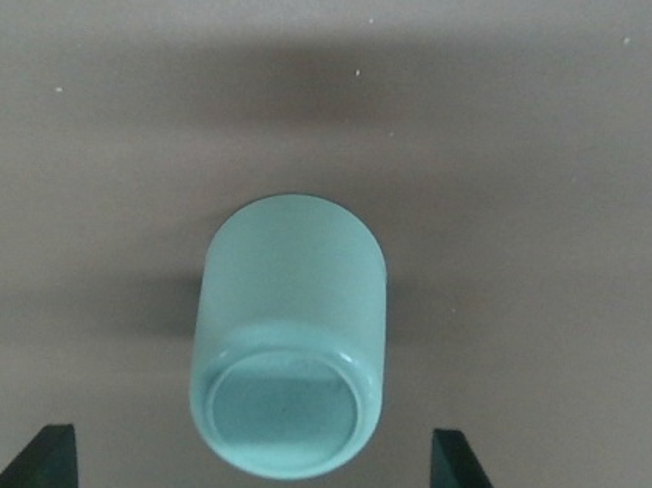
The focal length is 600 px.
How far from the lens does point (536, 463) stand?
0.941 ft

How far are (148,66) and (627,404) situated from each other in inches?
9.72

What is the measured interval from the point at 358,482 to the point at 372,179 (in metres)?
0.152

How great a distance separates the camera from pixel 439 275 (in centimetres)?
24.8

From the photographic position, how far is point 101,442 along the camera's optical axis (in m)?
0.283

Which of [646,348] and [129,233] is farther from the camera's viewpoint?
[646,348]

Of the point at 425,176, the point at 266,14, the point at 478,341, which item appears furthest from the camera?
the point at 478,341

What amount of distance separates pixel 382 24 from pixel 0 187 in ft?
0.525

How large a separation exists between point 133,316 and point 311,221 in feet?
0.306

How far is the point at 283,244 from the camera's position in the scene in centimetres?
20.5

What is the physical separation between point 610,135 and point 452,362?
11.2cm

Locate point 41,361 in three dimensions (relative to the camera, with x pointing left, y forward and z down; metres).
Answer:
(0.128, 0.265, 0.053)

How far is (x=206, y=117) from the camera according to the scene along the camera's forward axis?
0.726 ft

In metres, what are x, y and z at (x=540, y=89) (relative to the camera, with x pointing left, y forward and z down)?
(-0.077, 0.217, -0.056)

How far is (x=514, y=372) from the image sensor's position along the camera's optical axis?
10.49 inches

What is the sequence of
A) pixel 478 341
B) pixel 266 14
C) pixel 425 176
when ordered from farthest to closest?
pixel 478 341
pixel 425 176
pixel 266 14

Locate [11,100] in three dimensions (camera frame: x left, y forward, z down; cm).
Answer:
(11.8, 21.8, -5.4)

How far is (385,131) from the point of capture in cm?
22.4

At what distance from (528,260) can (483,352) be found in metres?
0.046

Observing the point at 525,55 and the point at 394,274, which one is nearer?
the point at 525,55

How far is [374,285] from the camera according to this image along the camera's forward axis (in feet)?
0.709

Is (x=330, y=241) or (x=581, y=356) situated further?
(x=581, y=356)

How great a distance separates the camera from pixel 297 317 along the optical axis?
17.0 cm
